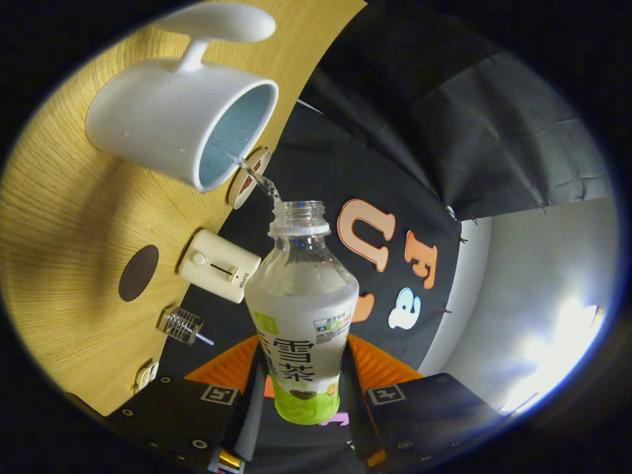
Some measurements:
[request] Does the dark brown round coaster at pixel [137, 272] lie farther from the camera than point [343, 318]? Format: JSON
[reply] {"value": true}
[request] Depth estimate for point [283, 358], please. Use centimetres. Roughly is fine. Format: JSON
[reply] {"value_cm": 9}
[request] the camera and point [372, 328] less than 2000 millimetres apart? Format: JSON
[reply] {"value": true}
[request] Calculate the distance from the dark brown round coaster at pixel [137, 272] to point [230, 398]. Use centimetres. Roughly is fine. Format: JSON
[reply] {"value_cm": 24}
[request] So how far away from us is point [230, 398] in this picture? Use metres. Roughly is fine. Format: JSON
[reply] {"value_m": 0.06}
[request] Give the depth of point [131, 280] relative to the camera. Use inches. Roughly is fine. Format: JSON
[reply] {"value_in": 7}
